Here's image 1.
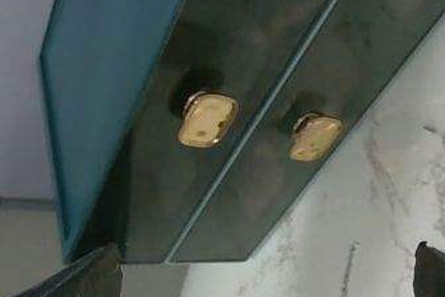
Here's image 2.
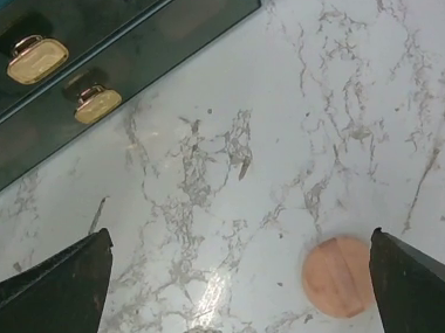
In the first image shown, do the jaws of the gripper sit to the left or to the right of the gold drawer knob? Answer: left
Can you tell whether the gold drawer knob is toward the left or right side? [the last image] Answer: left
